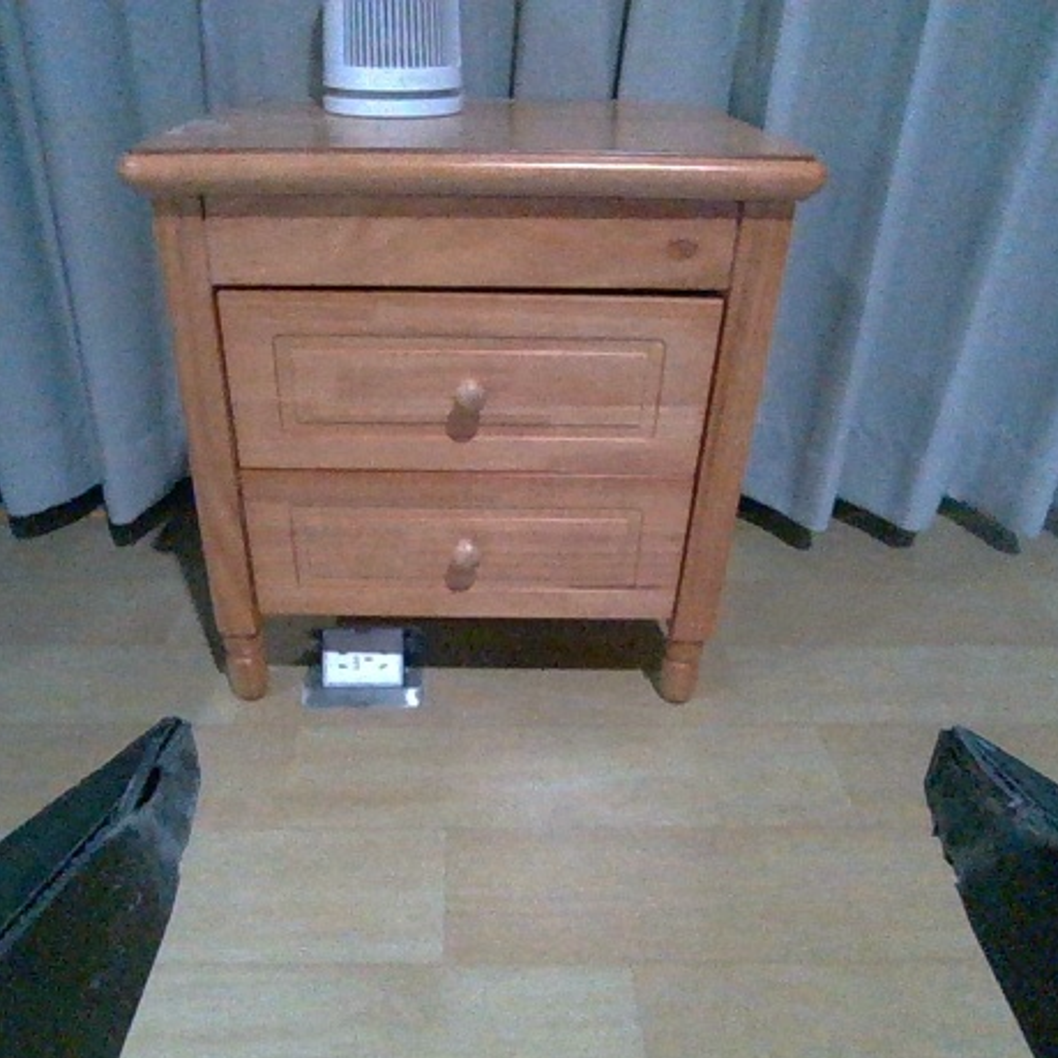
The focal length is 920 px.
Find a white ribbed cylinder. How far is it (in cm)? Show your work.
Pixel: (395, 61)
Opposite edges: (323, 59), (462, 59)
Span in pixels = 462 − 323 = 139 px
True span ≈ 11.1 cm
Distance = focal length × true span / span in pixels = 920 × 11.1 / 139 = 73.5 cm
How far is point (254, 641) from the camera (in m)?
0.83
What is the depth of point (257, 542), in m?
0.77
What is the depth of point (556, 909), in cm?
69.7
